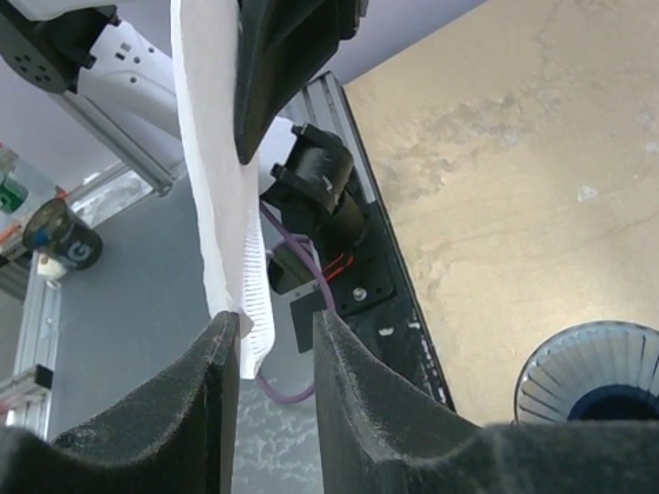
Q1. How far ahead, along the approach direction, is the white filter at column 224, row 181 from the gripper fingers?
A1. About 4.4 cm

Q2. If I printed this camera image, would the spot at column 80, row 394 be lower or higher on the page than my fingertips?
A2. Lower

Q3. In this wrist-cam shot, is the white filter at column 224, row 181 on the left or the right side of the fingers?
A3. Left

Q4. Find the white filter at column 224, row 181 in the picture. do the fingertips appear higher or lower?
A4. Lower

